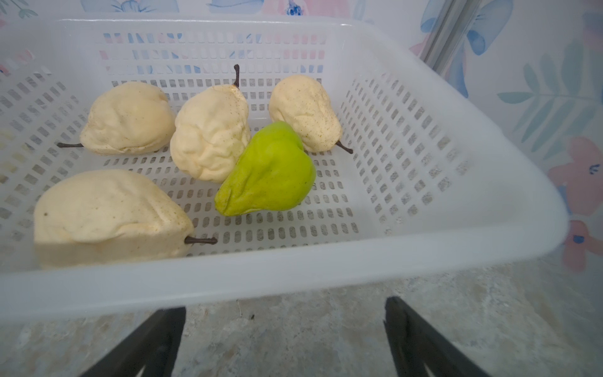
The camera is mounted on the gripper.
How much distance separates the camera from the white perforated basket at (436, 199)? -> About 14.4 centimeters
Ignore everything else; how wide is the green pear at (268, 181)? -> About 6.1 centimeters
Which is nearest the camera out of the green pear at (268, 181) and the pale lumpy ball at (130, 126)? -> The green pear
